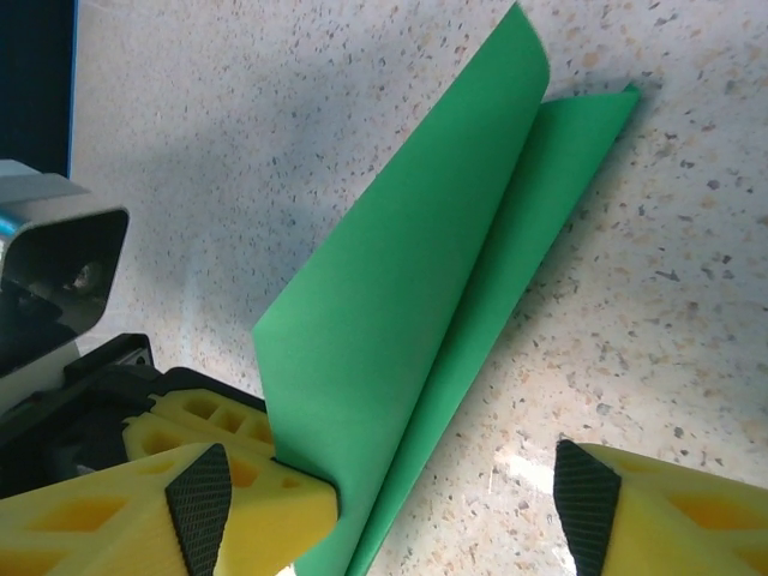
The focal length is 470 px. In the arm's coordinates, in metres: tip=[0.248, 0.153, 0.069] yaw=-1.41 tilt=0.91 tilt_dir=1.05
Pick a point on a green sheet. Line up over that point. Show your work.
Green sheet: pixel (375, 342)
Spot straight below the gripper: (544, 419)
Offset right in the picture ~ -0.022 m
Offset up in the picture ~ 0.023 m
Picture right, in the arm's axes = (cos(yaw), sin(yaw)) = (cos(-1.41), sin(-1.41)) = (0.160, -0.987)
Picture up, in the arm's axes = (-sin(yaw), cos(yaw)) = (0.987, 0.160)
Move = offset right * picture right + offset up * picture up = -0.022 * (0.160, -0.987) + 0.023 * (0.987, 0.160) = (0.019, 0.025) m
Goal = tip + move = (0.248, 0.153) + (0.019, 0.025) = (0.267, 0.178) m
Length of the move = sqrt(0.019**2 + 0.025**2) = 0.031 m
Lined up before the move (within 0.02 m)? 0.031 >= 0.02, so no
